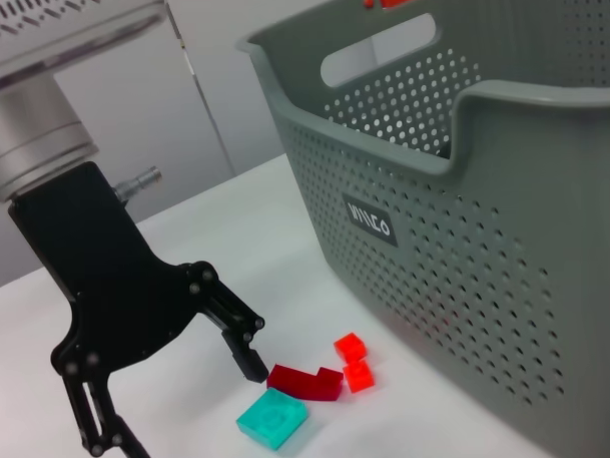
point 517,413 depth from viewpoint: 30 centimetres
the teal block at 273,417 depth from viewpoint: 36 centimetres
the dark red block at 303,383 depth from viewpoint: 38 centimetres
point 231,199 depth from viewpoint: 69 centimetres
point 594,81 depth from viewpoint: 47 centimetres
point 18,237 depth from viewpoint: 80 centimetres
